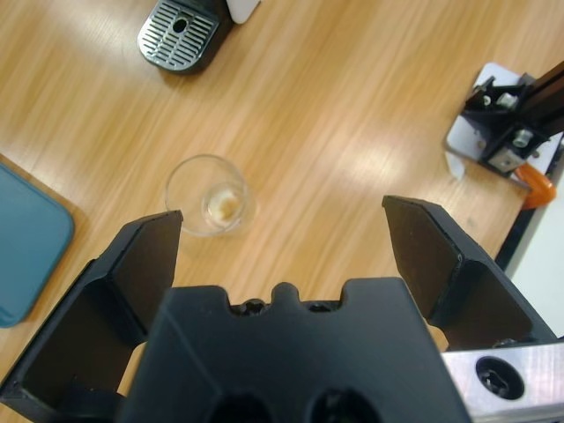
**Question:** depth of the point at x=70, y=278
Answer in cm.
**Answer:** It's 31.3 centimeters away.

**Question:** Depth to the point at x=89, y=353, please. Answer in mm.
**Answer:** 69 millimeters, roughly.

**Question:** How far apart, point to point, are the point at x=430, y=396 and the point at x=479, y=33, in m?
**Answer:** Approximately 0.421 meters.

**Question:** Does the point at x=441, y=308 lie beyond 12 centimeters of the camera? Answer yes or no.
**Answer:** No.

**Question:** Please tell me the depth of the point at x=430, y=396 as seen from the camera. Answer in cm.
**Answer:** Looks like 3.9 centimeters.

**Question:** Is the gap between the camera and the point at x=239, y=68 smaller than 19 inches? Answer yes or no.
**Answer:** Yes.

